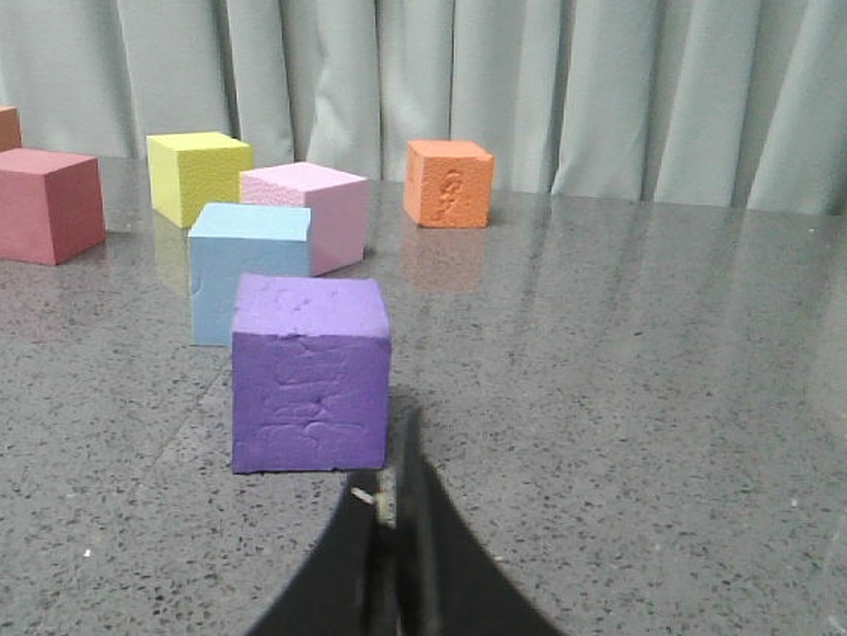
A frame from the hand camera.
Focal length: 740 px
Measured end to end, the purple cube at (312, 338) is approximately 79 millimetres.
